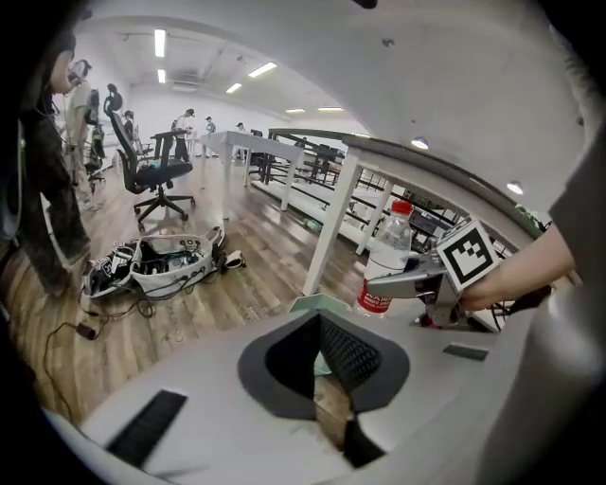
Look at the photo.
**Question:** Tell me how far into the scene the surface at (x=324, y=290) sits, measured from the camera. Answer in centimetres. Digits only.
**Answer:** 79.2

**Question:** What's the distance from my viewpoint to the surface at (x=225, y=181), in centimetres? Digits only.
**Answer:** 97.7

**Question:** Tell me: the surface at (x=224, y=327) or the surface at (x=415, y=121), which is nearer the camera?
**Answer:** surface at (x=224, y=327)

**Question:** Depth to the surface at (x=347, y=140), please. Answer in centimetres. Digits only.
**Answer:** 38.2

**Question:** Tell me the distance between the camera and the surface at (x=336, y=233). Answer in centimetres. Digits only.
**Answer:** 55.6

